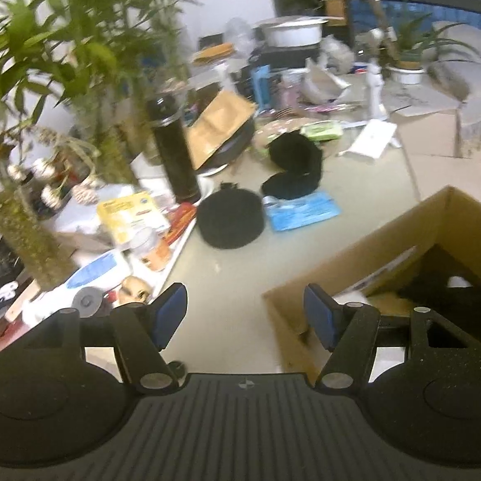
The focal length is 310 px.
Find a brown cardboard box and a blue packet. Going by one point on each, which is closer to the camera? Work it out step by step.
Brown cardboard box: pixel (449, 232), depth ~ 31.8 cm
Blue packet: pixel (286, 215), depth ~ 55.4 cm
Comparison: 31.8 < 55.4
Closer to the camera: brown cardboard box
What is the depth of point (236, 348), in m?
0.390
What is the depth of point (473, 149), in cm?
125.2
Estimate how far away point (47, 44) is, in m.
0.387
